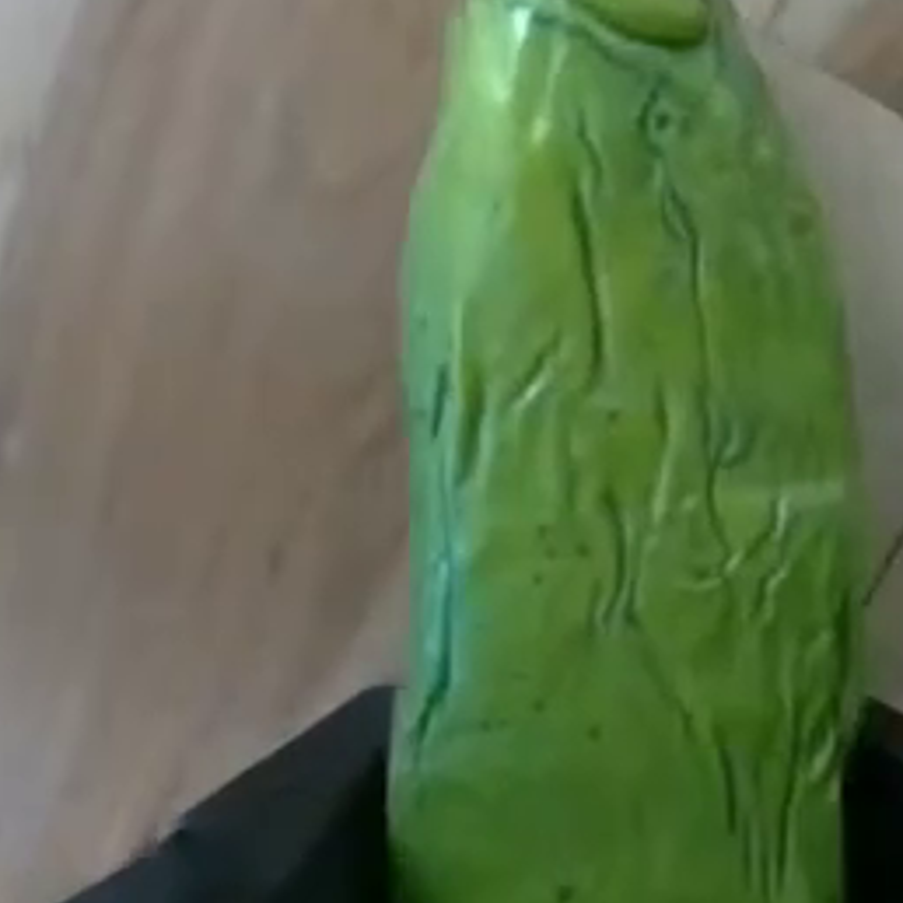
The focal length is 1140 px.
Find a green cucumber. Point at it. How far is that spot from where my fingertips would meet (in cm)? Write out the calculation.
Where the fingertips would meet: pixel (633, 744), depth ≈ 11.0 cm
Green cucumber: pixel (624, 537), depth ≈ 7.2 cm
Ahead = object depth - fingertip depth = 7.2 - 11.0 = -3.8 cm
Right of the fingertips ≈ -0.4 cm
Down from the fingertips ≈ -2.0 cm
Total distance = sqrt(ahead^2 + right^2 + down^2) = sqrt((-3.8)^2 + (-0.4)^2 + (-2.0)^2) = 4.3 cm
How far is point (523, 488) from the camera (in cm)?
7.2
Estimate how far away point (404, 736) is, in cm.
7.8
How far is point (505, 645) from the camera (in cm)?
7.4
